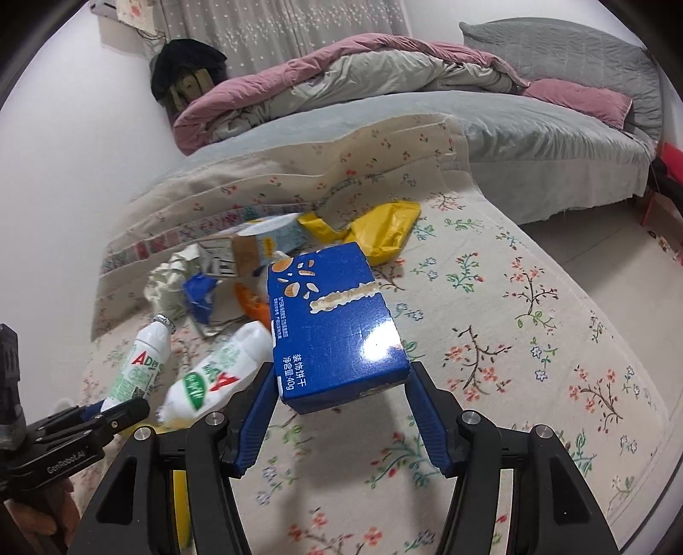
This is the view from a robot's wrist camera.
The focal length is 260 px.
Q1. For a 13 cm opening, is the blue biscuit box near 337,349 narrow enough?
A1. Yep.

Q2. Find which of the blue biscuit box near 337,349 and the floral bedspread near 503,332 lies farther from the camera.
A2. The floral bedspread.

